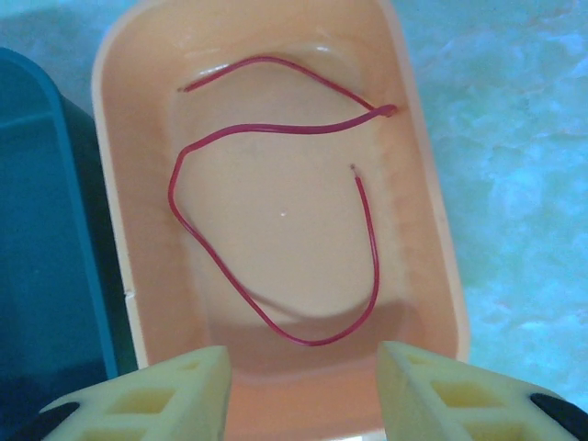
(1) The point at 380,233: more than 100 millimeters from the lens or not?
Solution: yes
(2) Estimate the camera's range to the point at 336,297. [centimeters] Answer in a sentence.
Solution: The camera is separated from the point at 336,297 by 23.5 centimeters.
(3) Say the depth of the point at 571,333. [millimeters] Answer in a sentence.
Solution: Looking through the camera, the point at 571,333 is about 226 millimeters away.
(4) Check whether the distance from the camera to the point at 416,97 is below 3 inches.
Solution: no
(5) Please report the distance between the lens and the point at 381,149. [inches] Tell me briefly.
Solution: The point at 381,149 is at a depth of 9.0 inches.
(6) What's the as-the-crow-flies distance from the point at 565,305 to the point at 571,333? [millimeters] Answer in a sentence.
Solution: The direct distance between the point at 565,305 and the point at 571,333 works out to 18 millimeters.
